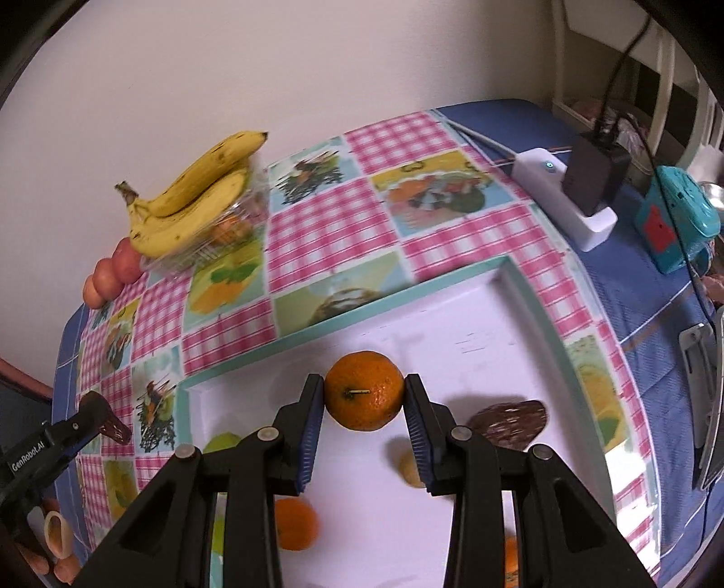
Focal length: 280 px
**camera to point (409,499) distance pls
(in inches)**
5.8 in

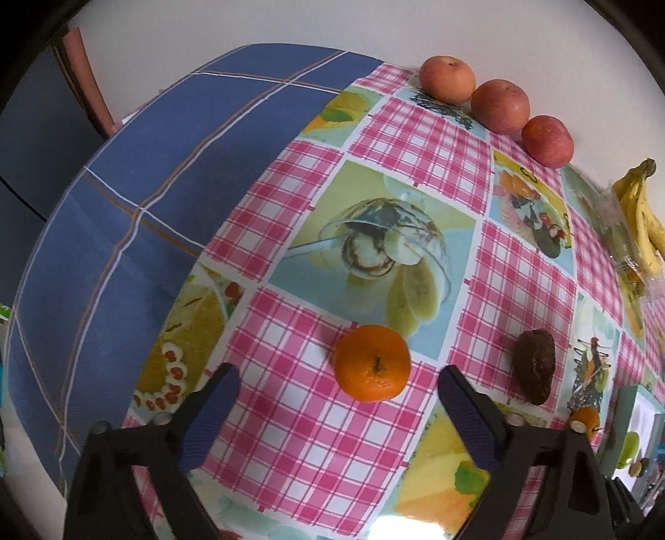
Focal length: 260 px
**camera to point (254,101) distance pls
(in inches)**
8.2 in

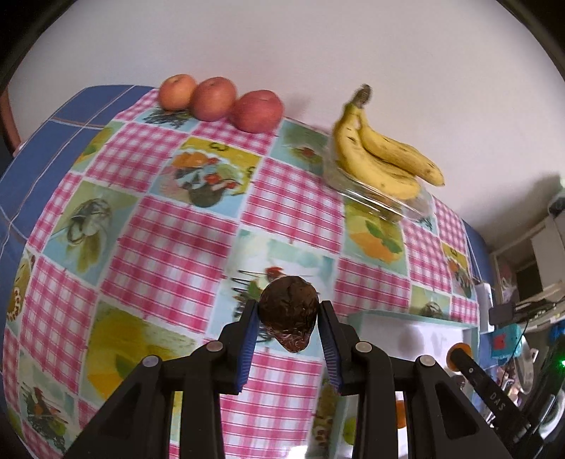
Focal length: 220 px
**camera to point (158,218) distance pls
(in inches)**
8.2 in

